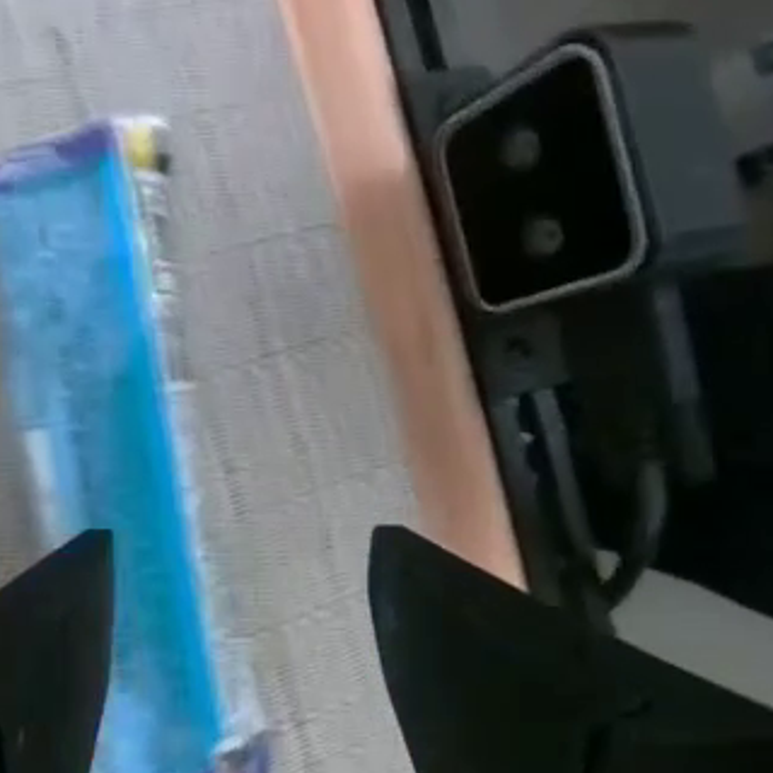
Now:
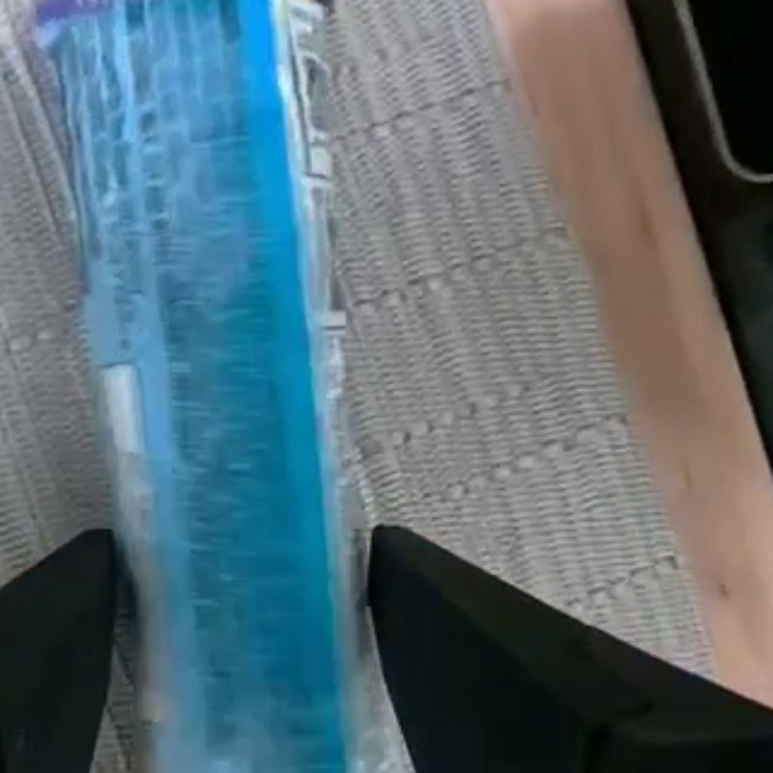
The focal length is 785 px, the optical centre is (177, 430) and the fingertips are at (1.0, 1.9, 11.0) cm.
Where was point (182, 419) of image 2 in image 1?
[79, 462]
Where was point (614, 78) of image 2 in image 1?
[412, 227]
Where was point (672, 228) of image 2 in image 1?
[446, 335]
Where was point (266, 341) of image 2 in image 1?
[134, 411]
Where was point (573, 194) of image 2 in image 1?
[376, 306]
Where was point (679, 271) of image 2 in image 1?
[450, 366]
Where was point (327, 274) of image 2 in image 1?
[178, 358]
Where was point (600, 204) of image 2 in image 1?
[395, 314]
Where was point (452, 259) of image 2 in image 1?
[280, 346]
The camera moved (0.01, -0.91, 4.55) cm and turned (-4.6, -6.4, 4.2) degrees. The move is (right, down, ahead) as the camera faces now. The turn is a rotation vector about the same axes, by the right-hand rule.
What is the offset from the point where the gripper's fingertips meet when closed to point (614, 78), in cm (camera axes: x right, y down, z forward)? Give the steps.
In image 1: (412, 227)
Lens distortion: small
Without the rotation = (412, 227) rotated by (4.6, 6.4, -4.2) degrees = (500, 127)
Disparity in x = 500 - 614 = -114 px
Pixels from centre = 500 - 177 = 323 px
Depth = (focal length * move right - pixels from centre * move ahead) / disparity = (785 * 0.01 - 323 * 4.55) / (-114) = (7.85 - 1469.65) / (-114) = -1461.8 / (-114) = 12.8 cm
Right of the camera = (x - centre x) * depth / focal length = (614 - 177) * 12.8 / 785 = 7.1 cm
Down from the camera = (y - centre y) * depth / focal length = (78 - 430) * 12.8 / 785 = -5.7 cm
Offset = (right, down, depth) - fingertips = (7.1, -5.7, 12.8) - (1.0, 1.9, 11.0) = (6.1, -7.6, 1.8) cm
Would the fingertips close on that exact spot? no
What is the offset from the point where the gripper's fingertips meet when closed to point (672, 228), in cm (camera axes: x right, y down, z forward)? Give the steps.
In image 1: (446, 335)
Lens distortion: small
Without the rotation = (446, 335) rotated by (4.6, 6.4, -4.2) degrees = (542, 240)
Disparity in x = 542 - 672 = -130 px
Pixels from centre = 542 - 177 = 365 px
Depth = (focal length * move right - pixels from centre * move ahead) / disparity = (785 * 0.01 - 365 * 4.55) / (-130) = (7.85 - 1660.75) / (-130) = -1652.9 / (-130) = 12.7 cm
Right of the camera = (x - centre x) * depth / focal length = (672 - 177) * 12.7 / 785 = 8.0 cm
Down from the camera = (y - centre y) * depth / focal length = (228 - 430) * 12.7 / 785 = -3.3 cm
Offset = (right, down, depth) - fingertips = (8.0, -3.3, 12.7) - (1.0, 1.9, 11.0) = (7.0, -5.2, 1.7) cm
Would the fingertips close on that exact spot? no
